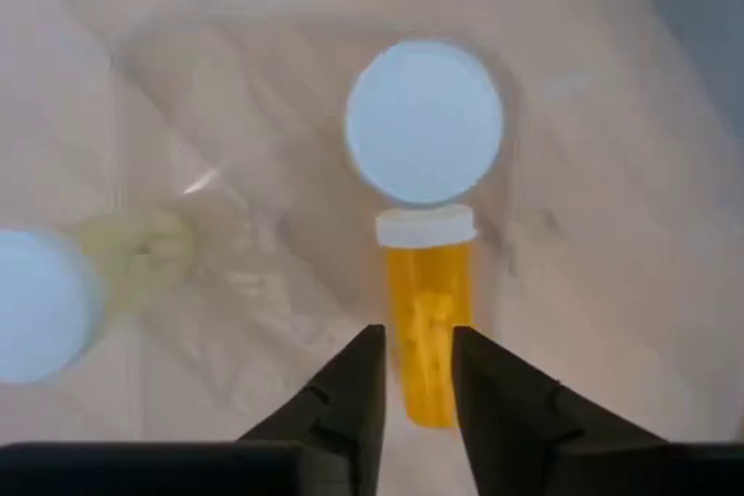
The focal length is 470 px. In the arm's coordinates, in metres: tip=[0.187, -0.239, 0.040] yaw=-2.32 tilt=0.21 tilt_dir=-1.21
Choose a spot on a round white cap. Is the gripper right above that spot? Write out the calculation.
Round white cap: at (442, 226)
Going straight down, the gripper lands at: (413, 321)
Offset right in the picture ≈ 0.005 m
Offset up in the picture ≈ 0.027 m
Picture right, in the arm's axes = (cos(yaw), sin(yaw)) = (cos(-2.32), sin(-2.32)) = (-0.681, -0.732)
Picture up, in the arm's axes = (-sin(yaw), cos(yaw)) = (0.732, -0.681)
Move = offset right × picture right + offset up × picture up = 0.005 × (-0.681, -0.732) + 0.027 × (0.732, -0.681) = (0.016, -0.022) m
Target = tip + move = (0.187, -0.239) + (0.016, -0.022) = (0.203, -0.261) m
Distance to move = √(0.016² + (-0.022)²) = 0.027 m
Lined up (within 0.02 m)? 0.027 ≥ 0.02, so no
